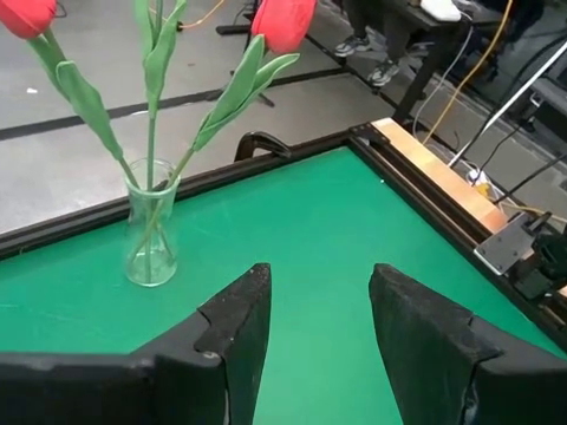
farther from camera: the surface at 193,211 than the surface at 213,102?
A: No
B: Yes
A
depth check: the surface at 460,265 beyond the surface at 31,67?
A: No
B: Yes
A
For this image, determine the depth of the surface at 488,178.
A: 92 centimetres
B: 260 centimetres
C: 154 centimetres
D: 54 centimetres
B
What distance separates the surface at 376,43 from the camera?
A: 212 centimetres
B: 133 centimetres
C: 337 centimetres
C
What distance separates the surface at 382,106 from the camera?
A: 1415 centimetres
B: 143 centimetres
C: 659 centimetres
D: 307 centimetres
D
